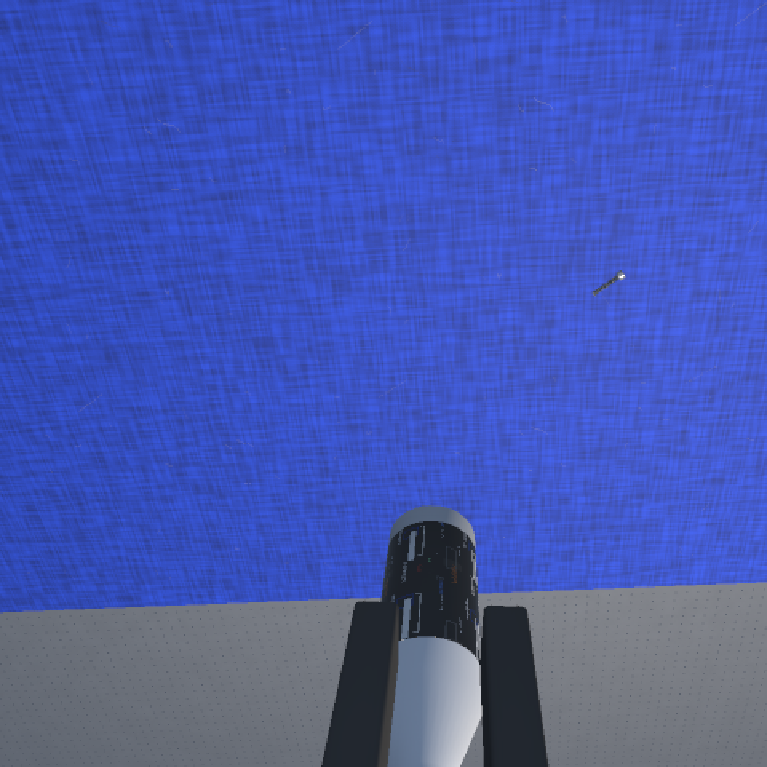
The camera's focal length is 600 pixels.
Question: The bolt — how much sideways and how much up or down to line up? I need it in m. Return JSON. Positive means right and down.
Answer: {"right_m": 0.083, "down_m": -0.004}

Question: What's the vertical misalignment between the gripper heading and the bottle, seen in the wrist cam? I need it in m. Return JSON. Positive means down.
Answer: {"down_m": 0.144}

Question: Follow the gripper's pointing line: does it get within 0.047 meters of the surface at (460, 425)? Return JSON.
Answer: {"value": false}

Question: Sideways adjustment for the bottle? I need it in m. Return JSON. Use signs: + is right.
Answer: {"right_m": -0.008}

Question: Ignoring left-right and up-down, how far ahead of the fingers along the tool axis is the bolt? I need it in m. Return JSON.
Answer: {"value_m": 0.222}

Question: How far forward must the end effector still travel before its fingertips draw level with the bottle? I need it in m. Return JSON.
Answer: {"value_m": 0.128}

